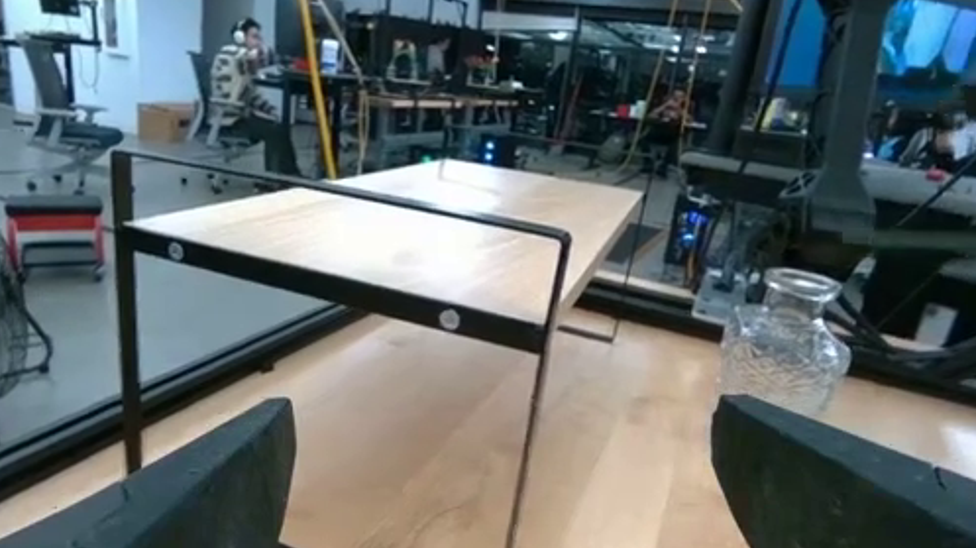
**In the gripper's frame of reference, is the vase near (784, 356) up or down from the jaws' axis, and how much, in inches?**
4.2 down

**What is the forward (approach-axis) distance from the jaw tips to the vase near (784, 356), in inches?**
10.0

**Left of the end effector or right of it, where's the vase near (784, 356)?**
right

